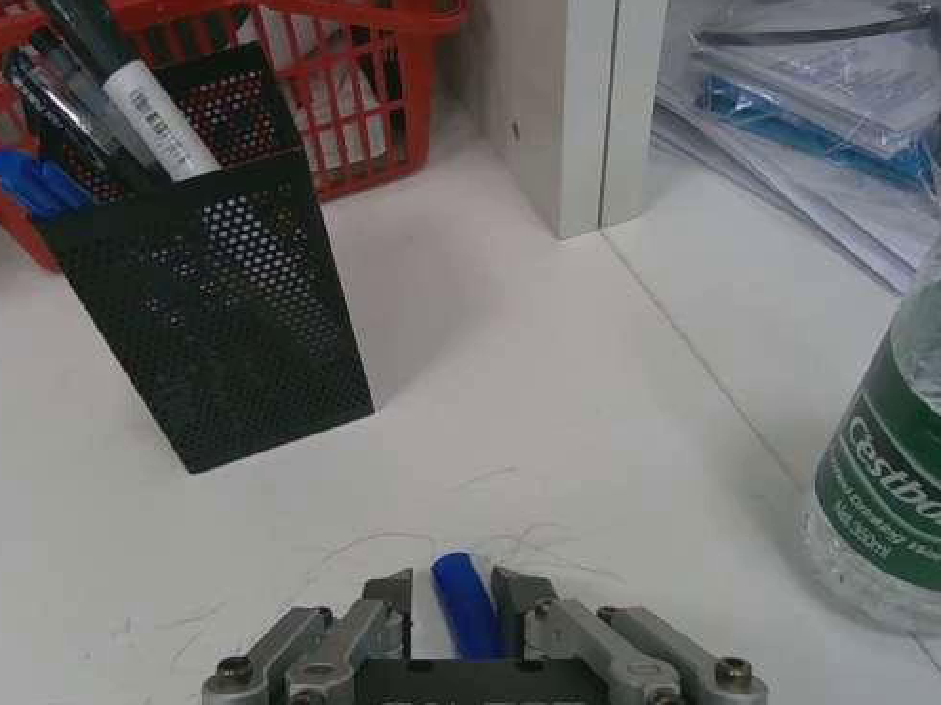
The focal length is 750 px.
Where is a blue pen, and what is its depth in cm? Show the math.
Location: (465, 604)
Edges: (444, 615), (490, 599)
Apparent size = √((490 − 444)² + (615 − 599)²) = 49 px
Real size ≈ 1.4 cm
Depth = focal length × real size ÷ apparent size = 750 × 1.4 ÷ 49 = 21.4 cm
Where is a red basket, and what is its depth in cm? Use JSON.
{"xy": [305, 48], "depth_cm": 29.4}
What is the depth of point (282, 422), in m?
0.264
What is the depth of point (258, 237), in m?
0.207
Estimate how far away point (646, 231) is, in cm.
31.9
